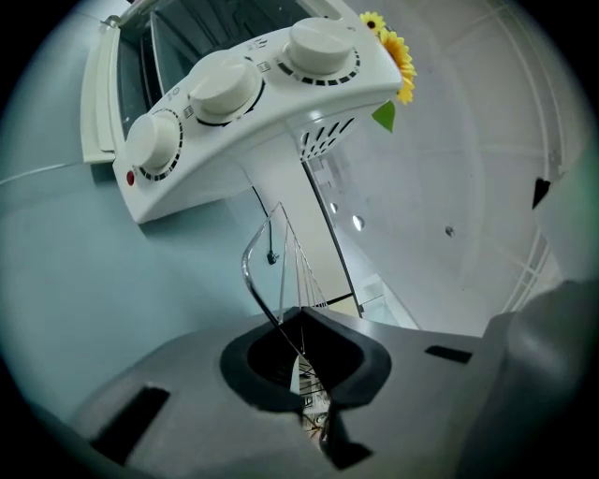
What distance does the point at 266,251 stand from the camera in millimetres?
458

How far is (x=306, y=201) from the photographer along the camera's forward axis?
0.69m

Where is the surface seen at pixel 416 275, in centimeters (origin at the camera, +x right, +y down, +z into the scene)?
(271.3, 87.8, 266.2)

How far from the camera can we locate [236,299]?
225 mm

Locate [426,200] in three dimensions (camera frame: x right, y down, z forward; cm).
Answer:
(276.8, -80.4, 239.9)

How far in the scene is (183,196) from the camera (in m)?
0.13

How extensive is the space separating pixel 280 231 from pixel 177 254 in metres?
0.55

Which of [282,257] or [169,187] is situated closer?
[169,187]

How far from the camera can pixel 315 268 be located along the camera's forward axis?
844 mm

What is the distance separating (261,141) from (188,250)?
17.1 centimetres

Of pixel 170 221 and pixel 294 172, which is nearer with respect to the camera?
pixel 170 221

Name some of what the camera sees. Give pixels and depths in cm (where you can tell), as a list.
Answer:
- small red light (129, 177)
- rack (267, 252): 45.9 cm

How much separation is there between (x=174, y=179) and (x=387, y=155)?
4.16m

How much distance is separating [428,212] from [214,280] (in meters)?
3.83

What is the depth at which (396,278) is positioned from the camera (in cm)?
295.4

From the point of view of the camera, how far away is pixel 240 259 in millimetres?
288

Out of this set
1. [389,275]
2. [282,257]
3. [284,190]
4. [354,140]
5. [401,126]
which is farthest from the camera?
[354,140]

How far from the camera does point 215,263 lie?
0.700 ft
